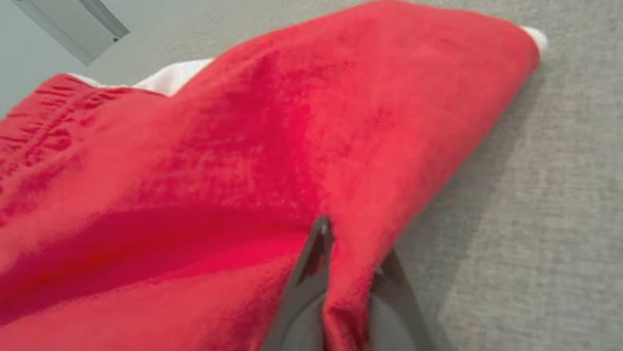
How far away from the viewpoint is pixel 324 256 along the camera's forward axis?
8.9 cm

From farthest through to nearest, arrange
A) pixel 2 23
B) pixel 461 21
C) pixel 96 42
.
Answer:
pixel 96 42 > pixel 2 23 > pixel 461 21

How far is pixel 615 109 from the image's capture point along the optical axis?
9.8 centimetres

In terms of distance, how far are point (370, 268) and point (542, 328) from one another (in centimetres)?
4.0

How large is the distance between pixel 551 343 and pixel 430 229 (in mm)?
40

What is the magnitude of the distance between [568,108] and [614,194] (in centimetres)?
3.0

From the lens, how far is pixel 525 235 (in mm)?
93

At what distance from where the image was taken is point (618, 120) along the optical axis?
0.315ft

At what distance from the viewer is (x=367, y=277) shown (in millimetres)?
79

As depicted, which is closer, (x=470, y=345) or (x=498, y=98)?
(x=470, y=345)

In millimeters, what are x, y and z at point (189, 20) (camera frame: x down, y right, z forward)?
(-132, -104, 348)

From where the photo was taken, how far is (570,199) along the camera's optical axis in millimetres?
92

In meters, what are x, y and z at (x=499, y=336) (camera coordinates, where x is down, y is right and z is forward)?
(0.036, 0.042, 0.084)

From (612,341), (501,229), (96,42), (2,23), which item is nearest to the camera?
(612,341)

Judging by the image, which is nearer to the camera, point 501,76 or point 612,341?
point 612,341

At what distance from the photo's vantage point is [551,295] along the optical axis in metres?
0.083

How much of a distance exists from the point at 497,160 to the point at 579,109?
2.5 centimetres

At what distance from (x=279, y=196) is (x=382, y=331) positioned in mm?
57

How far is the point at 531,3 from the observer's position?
0.137 metres

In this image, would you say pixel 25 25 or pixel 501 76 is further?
pixel 25 25

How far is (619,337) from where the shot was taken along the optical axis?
0.072 meters

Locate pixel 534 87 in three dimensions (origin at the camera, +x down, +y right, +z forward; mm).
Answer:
(-27, 67, 116)

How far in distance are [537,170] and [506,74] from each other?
1.20 inches
